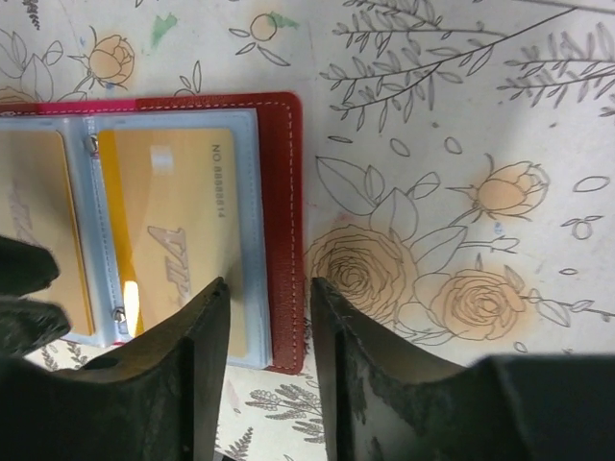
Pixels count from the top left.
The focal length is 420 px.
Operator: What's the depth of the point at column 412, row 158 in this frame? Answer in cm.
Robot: 13.3 cm
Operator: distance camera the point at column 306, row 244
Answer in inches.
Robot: 5.9 in
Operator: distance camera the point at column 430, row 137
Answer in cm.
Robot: 13.1 cm
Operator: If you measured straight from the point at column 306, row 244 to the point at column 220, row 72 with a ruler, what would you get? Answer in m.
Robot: 0.065 m
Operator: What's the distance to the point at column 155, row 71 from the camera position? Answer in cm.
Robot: 14.1 cm
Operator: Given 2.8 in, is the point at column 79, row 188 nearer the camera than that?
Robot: No
